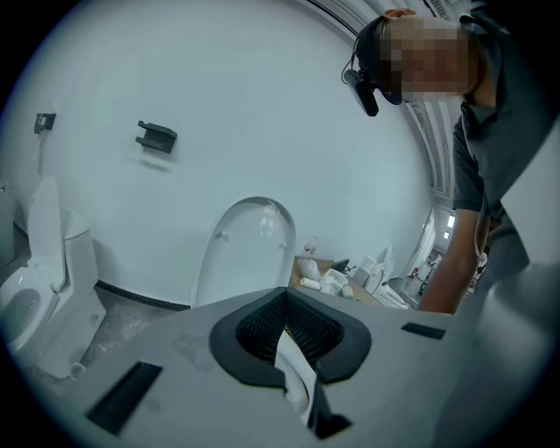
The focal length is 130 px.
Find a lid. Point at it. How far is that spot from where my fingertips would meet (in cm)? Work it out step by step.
Where the fingertips would meet: at (291, 284), depth ≈ 11.0 cm
Lid: at (248, 248), depth ≈ 49.1 cm
Ahead = object depth − fingertip depth = 49.1 − 11.0 = 38.1 cm
Right of the fingertips ≈ -13.4 cm
Down from the fingertips ≈ 4.3 cm
Straight-line distance = √(ahead² + right² + down²) = √(38.1² + (-13.4)² + 4.3²) = 40.6 cm
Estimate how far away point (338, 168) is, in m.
0.786
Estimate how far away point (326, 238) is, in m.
0.932
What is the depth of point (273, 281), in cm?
57.3
